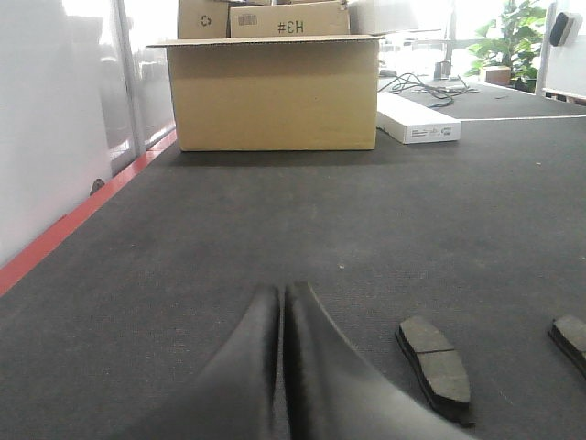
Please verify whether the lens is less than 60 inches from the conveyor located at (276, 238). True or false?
true
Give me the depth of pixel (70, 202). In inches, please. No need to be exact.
31 inches
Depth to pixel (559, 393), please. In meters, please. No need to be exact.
0.33 meters
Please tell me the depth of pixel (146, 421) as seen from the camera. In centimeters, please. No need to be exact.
6 centimeters
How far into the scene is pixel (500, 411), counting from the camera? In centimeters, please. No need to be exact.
32 centimeters
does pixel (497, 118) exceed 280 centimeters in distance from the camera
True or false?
false
